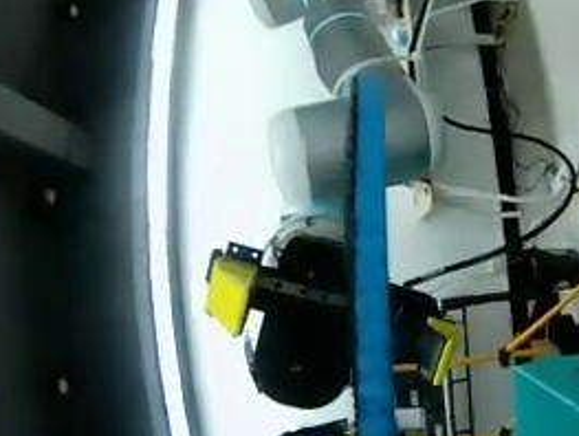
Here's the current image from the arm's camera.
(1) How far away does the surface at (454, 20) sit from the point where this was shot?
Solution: 316.8 cm
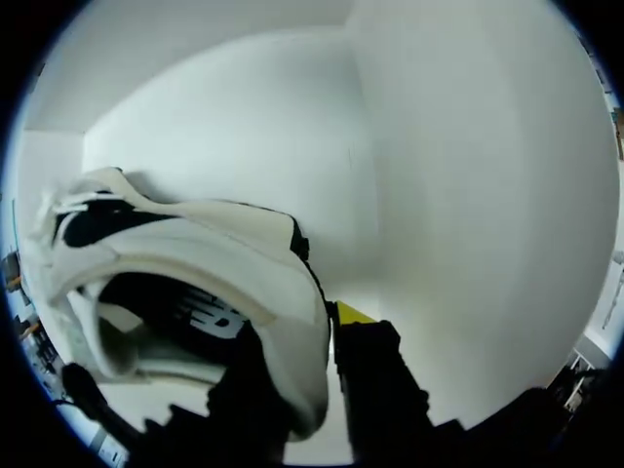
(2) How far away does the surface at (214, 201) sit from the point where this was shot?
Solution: 14.1 cm
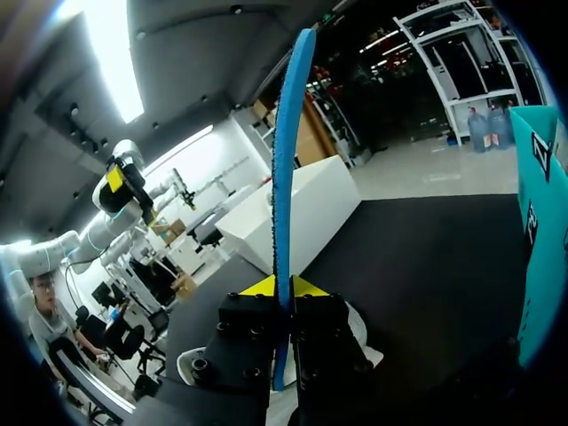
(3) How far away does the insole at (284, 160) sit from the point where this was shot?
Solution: 7.0 cm
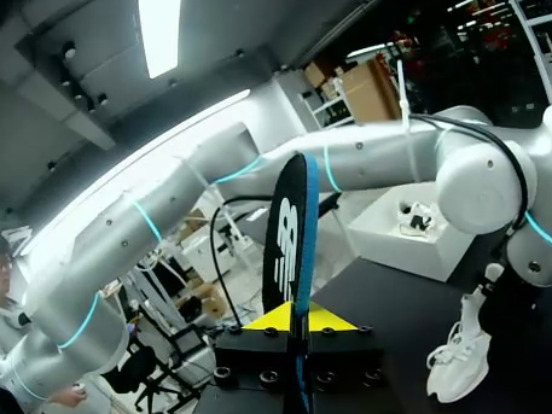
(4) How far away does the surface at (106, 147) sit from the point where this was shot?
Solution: 397.2 cm
